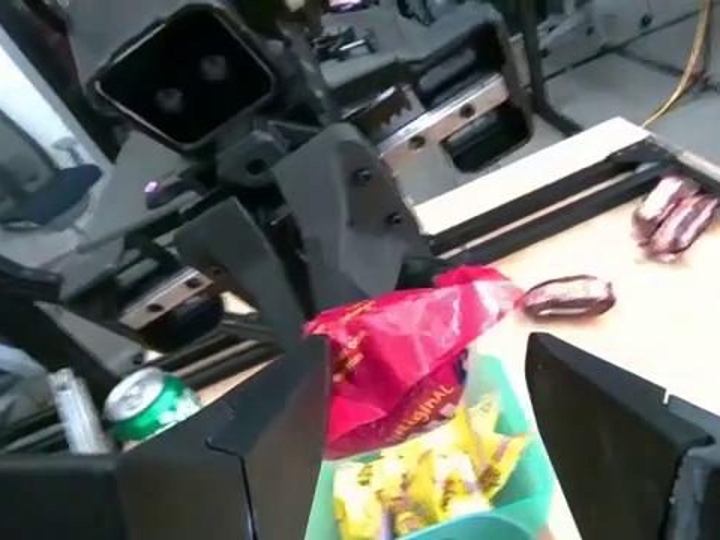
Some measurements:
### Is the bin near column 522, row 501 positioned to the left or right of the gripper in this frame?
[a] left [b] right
b

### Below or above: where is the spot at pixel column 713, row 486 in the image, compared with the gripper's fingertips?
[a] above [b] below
b

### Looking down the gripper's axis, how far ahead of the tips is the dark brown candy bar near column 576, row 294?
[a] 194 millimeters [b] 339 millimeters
b

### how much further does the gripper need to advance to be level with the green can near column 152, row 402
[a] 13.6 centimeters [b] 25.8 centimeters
b

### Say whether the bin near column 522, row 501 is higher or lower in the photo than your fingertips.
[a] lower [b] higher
a

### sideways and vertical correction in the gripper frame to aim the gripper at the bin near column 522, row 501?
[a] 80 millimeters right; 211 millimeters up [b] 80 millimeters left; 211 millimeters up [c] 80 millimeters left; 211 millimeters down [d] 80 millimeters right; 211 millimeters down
d

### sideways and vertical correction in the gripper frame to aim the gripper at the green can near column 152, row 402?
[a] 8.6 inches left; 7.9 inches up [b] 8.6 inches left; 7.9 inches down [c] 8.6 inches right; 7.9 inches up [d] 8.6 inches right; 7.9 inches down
b

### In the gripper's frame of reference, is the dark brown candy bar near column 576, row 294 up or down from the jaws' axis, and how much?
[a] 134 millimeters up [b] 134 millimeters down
b

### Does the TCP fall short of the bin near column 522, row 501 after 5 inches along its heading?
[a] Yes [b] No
a

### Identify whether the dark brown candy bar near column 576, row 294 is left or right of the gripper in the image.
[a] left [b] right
b

